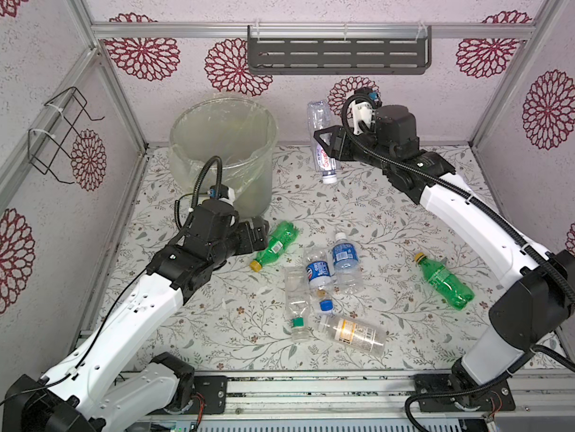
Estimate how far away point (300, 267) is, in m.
0.943
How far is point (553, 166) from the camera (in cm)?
91.9
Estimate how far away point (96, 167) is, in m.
1.009
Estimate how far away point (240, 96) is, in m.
0.946
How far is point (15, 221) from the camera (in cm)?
71.5
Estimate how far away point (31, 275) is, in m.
0.758
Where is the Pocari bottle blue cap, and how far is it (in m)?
(317, 267), 0.880 m
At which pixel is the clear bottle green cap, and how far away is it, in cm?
(297, 276), 88.2 cm
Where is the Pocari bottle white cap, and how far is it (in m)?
(346, 276), 0.934 m
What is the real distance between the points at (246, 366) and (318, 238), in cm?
37.2
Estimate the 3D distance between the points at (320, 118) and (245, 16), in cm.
37.0
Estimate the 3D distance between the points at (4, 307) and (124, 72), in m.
0.678
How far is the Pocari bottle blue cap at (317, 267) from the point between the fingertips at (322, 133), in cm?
33.6
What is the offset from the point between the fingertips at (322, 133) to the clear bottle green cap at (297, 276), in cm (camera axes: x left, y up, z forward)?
5.2, -34.3, 10.3
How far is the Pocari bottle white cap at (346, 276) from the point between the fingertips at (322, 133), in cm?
39.7
